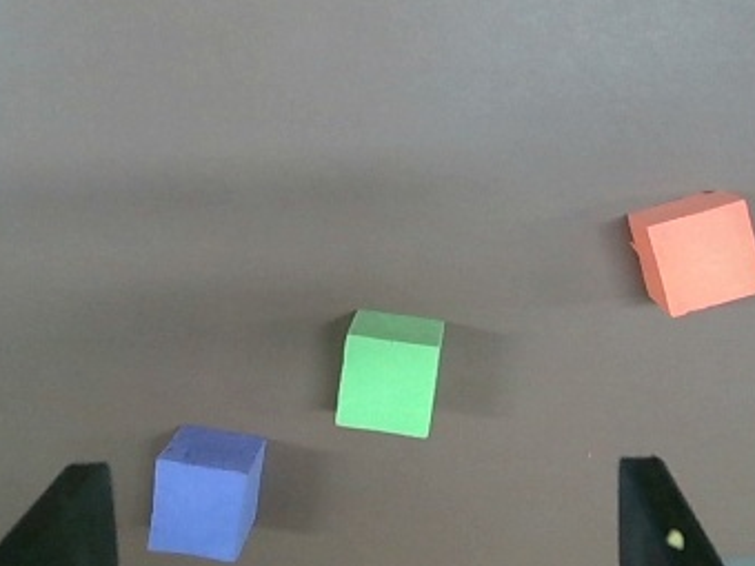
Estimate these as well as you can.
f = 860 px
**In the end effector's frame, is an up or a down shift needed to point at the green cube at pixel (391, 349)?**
To aim directly at the green cube at pixel (391, 349), the end effector must shift, in its own frame, down.

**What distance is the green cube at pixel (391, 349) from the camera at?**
That's 53.1 cm.

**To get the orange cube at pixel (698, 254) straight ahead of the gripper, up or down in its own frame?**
For pointing at the orange cube at pixel (698, 254), the required vertical shift in gripper coordinates is down.

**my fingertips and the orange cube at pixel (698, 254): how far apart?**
Looks like 39.3 cm.

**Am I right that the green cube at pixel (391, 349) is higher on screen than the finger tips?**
Yes.

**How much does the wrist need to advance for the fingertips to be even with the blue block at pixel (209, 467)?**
The blue block at pixel (209, 467) is 36.3 cm ahead.

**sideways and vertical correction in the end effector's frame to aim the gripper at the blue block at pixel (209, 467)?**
The alignment correction needed for the blue block at pixel (209, 467) in the tool frame is 12.2 cm left and 17.9 cm down.

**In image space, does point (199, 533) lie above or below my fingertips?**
In the shot, point (199, 533) is below the fingertips.

